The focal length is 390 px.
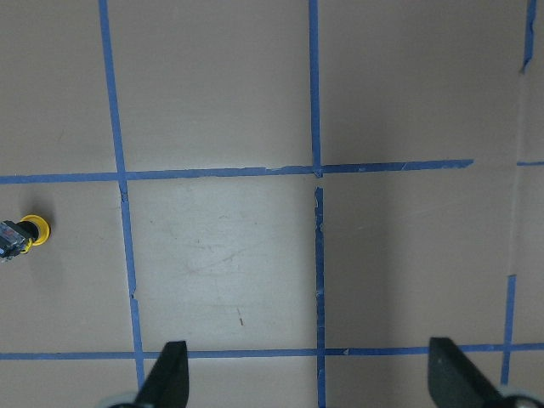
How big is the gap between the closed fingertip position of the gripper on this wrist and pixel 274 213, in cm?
33.2

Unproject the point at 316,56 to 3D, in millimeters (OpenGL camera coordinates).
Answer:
(49, 173, -457)

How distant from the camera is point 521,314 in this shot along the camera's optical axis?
19.82 inches

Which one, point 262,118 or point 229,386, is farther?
point 229,386

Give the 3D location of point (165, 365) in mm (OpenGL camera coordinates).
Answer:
(-35, -51, -127)

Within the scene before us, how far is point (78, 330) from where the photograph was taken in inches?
20.50

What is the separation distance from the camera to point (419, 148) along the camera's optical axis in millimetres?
472

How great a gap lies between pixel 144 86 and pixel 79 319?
0.313m

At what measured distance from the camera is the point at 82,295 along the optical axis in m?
0.513

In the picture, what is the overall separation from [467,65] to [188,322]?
1.525 ft

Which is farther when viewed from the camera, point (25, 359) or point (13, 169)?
point (25, 359)

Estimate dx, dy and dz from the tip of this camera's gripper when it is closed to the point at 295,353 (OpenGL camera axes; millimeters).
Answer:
(15, -136, -357)

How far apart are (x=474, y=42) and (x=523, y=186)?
0.181m

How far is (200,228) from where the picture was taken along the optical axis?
0.494 metres

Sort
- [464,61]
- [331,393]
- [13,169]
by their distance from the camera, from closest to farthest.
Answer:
1. [464,61]
2. [13,169]
3. [331,393]

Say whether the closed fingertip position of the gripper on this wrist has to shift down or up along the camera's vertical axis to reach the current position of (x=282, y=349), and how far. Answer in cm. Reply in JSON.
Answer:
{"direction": "down", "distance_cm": 13.2}

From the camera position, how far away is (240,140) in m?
0.475

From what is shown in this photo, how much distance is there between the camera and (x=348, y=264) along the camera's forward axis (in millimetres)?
498

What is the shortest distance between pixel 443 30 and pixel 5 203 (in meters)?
0.569

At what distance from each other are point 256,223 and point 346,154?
0.455 ft

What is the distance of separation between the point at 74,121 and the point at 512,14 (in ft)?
1.722

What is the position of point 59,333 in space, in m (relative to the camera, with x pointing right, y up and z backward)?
(-0.286, -0.170, -0.522)

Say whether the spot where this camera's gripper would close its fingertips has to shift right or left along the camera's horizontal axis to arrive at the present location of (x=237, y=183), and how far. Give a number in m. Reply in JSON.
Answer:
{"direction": "left", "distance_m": 0.058}

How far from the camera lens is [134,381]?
531 millimetres

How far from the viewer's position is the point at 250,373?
0.525m

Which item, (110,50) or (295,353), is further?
(295,353)

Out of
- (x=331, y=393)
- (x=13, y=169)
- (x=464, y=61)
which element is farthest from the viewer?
(x=331, y=393)
